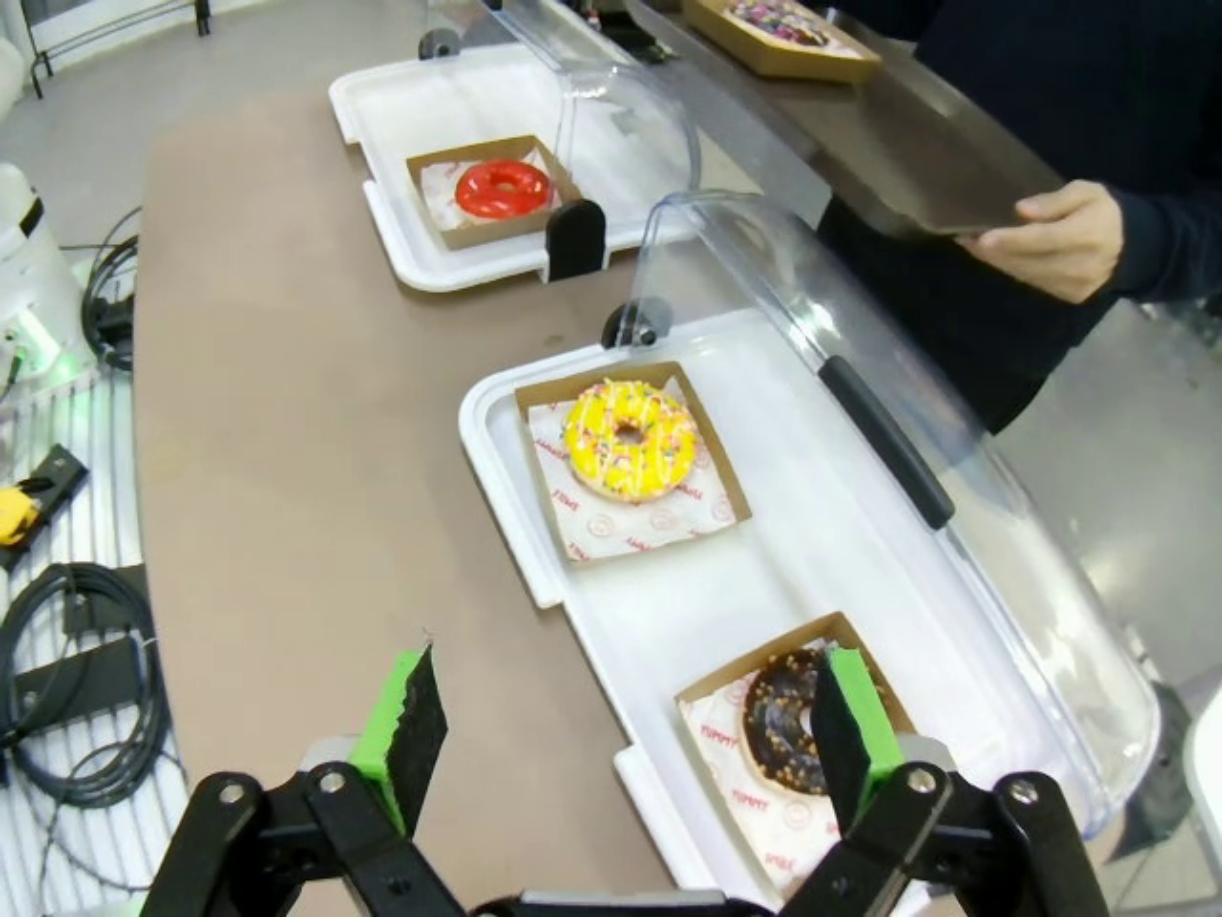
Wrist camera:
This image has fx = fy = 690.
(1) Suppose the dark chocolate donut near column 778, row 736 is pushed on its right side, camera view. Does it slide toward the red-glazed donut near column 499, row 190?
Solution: yes
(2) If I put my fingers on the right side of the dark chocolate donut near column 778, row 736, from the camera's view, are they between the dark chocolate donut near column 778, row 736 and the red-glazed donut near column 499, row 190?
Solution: no
